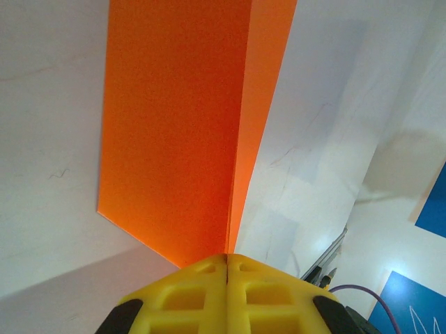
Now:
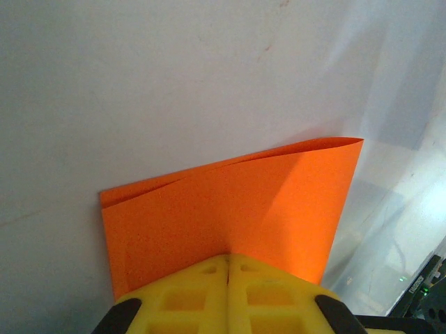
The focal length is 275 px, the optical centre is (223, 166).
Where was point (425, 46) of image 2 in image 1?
[327, 26]
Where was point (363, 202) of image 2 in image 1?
[273, 141]
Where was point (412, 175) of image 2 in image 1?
[310, 149]
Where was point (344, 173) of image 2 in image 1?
[264, 84]
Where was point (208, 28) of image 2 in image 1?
out of view
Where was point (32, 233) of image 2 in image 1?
out of view
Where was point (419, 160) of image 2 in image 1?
[316, 138]
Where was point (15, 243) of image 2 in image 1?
out of view
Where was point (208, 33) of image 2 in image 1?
out of view
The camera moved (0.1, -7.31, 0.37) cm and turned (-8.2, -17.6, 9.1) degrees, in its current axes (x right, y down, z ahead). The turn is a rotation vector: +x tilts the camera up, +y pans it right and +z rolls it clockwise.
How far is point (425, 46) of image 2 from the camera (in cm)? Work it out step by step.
In image 1: (327, 26)
Lens distortion: small
Without the rotation = (327, 26) rotated by (8.2, 17.6, -9.1) degrees = (422, -89)
Shift in y = -89 - 46 = -135 px
Pixels from centre = -89 - 166 = -255 px
Depth = (focal length × move down - pixels from centre × move ahead) / shift = (275 × (-7.31) - (-255) × 0.37) / (-135) = (-2010.25 - (-94.35)) / (-135) = -1915.9 / (-135) = 14.2 cm
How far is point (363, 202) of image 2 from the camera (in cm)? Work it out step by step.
In image 1: (273, 141)
Lens distortion: small
Without the rotation = (273, 141) rotated by (8.2, 17.6, -9.1) degrees = (362, 79)
Shift in y = 79 - 202 = -123 px
Pixels from centre = 79 - 166 = -87 px
Depth = (focal length × move down - pixels from centre × move ahead) / shift = (275 × (-7.31) - (-87) × 0.37) / (-123) = (-2010.25 - (-32.19)) / (-123) = -1978.06 / (-123) = 16.1 cm
